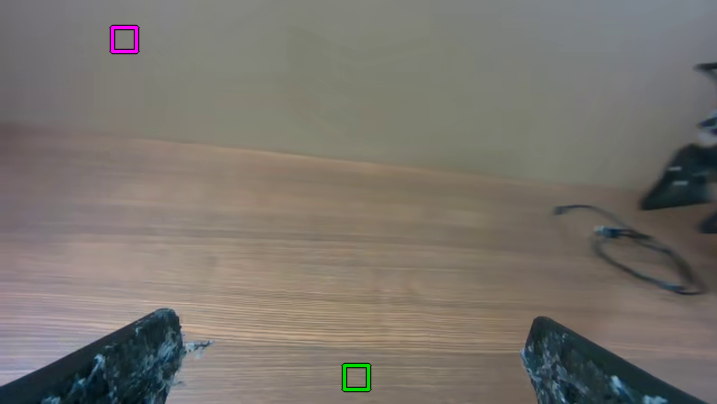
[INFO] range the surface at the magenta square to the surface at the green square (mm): 545
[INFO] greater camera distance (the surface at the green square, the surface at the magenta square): surface at the magenta square
